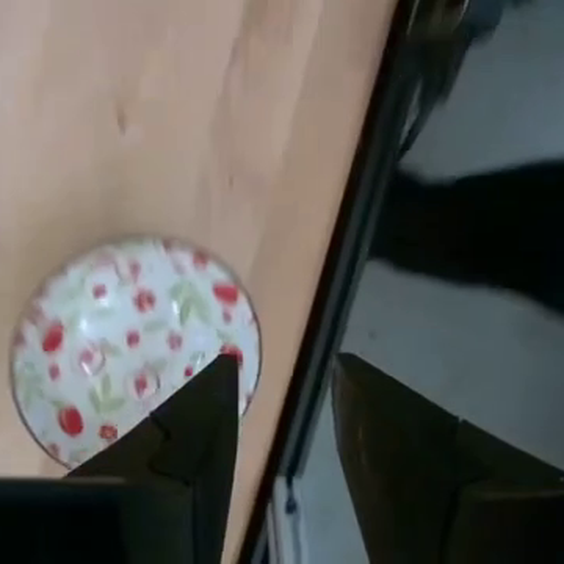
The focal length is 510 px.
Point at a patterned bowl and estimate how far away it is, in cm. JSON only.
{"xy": [135, 315], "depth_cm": 27.6}
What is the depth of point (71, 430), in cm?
27.0
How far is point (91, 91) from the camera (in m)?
0.27
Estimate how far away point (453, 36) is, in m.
0.29
